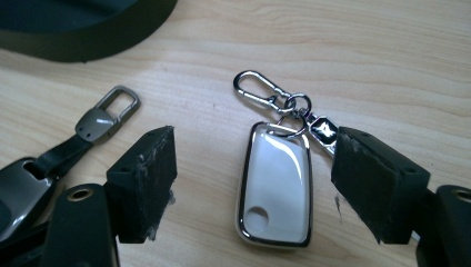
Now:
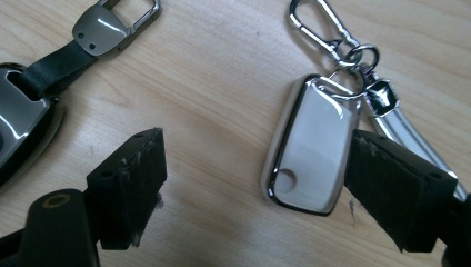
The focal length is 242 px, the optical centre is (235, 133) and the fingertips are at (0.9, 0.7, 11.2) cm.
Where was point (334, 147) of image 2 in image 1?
[295, 178]
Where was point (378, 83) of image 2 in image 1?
[318, 120]
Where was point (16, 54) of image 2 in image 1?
[32, 152]
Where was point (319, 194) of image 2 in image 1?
[293, 226]
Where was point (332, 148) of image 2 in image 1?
[294, 180]
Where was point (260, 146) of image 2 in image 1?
[231, 192]
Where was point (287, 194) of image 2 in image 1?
[261, 231]
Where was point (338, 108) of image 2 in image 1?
[289, 145]
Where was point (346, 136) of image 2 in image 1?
[303, 167]
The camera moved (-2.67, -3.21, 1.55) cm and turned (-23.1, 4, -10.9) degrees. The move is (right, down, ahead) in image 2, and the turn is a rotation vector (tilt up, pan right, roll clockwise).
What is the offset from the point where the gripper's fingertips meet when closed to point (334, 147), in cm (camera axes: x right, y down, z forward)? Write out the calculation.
Same point in image 1: (295, 178)
Lens distortion: small
With the camera's turn undone = (295, 178) rotated by (23.1, -4, 10.9) degrees = (277, 89)
Parallax in y = 89 − 147 = -58 px
Pixels from centre = 89 − 133 = -44 px
Depth = (focal length × move down − pixels from centre × move ahead) / parallax = (242 × (-3.21) − (-44) × 1.55) / (-58) = (-776.82 − (-68.2)) / (-58) = -708.62 / (-58) = 12.2 cm
Right of the camera = (x − centre x) × depth / focal length = (334 − 235) × 12.2 / 242 = 5.0 cm
Down from the camera = (y − centre y) × depth / focal length = (147 − 133) × 12.2 / 242 = 0.7 cm
From the fingertips = (right, down, depth) − fingertips = (5.0, 0.7, 12.2) − (0.9, 0.7, 11.2) = (4.1, 0.0, 1.0) cm
Between the fingers? maybe
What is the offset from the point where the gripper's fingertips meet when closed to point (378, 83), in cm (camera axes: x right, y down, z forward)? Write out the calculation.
Same point in image 1: (318, 120)
Lens distortion: small
With the camera's turn undone = (318, 120) rotated by (23.1, -4, 10.9) degrees = (317, 33)
Parallax in x = 317 − 378 = -61 px
Pixels from centre = 317 − 235 = 82 px
Depth = (focal length × move right − pixels from centre × move ahead) / parallax = (242 × (-2.67) − 82 × 1.55) / (-61) = (-646.14 − 127.1) / (-61) = -773.24 / (-61) = 12.7 cm
Right of the camera = (x − centre x) × depth / focal length = (378 − 235) × 12.7 / 242 = 7.5 cm
Down from the camera = (y − centre y) × depth / focal length = (83 − 133) × 12.7 / 242 = -2.6 cm
From the fingertips = (right, down, depth) − fingertips = (7.5, -2.6, 12.7) − (0.9, 0.7, 11.2) = (6.6, -3.3, 1.5) cm
Between the fingers? no
